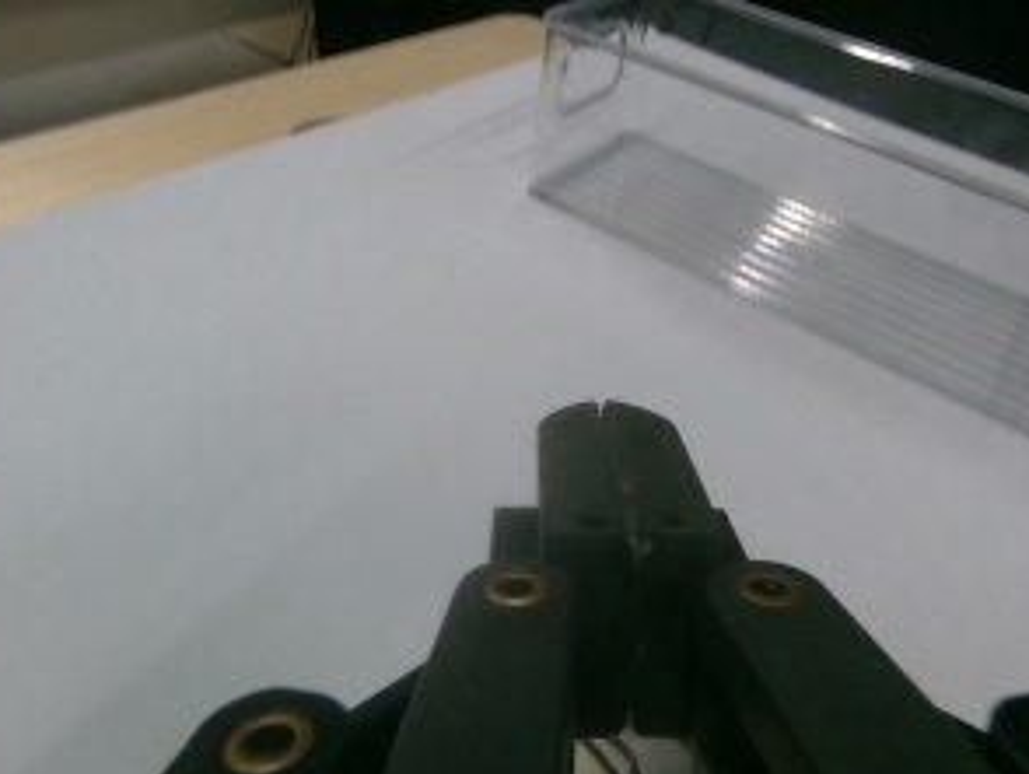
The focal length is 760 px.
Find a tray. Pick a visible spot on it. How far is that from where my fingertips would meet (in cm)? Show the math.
Where the fingertips would meet: pixel (595, 464), depth ≈ 11.2 cm
Tray: pixel (915, 253), depth ≈ 33.9 cm
Forward = object depth - fingertip depth = 33.9 - 11.2 = 22.7 cm
Right of the fingertips ≈ 16.6 cm
Down from the fingertips ≈ -8.1 cm
Straight-line distance = √(forward² + right² + down²) = √(22.7² + 16.6² + (-8.1)²) = 29.3 cm
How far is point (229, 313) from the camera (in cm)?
24.9
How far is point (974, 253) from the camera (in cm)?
33.8
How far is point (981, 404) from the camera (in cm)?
26.7
